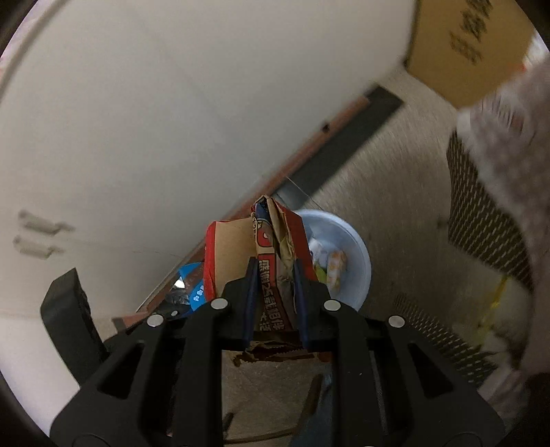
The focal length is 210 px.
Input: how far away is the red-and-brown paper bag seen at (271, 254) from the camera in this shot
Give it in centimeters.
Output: 12.0
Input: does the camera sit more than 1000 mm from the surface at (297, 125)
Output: No.
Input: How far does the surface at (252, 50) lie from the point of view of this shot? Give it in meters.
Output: 0.298
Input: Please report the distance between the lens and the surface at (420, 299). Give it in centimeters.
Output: 52.8
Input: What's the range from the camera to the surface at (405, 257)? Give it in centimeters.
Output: 57.5
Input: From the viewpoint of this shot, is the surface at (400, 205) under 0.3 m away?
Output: No.
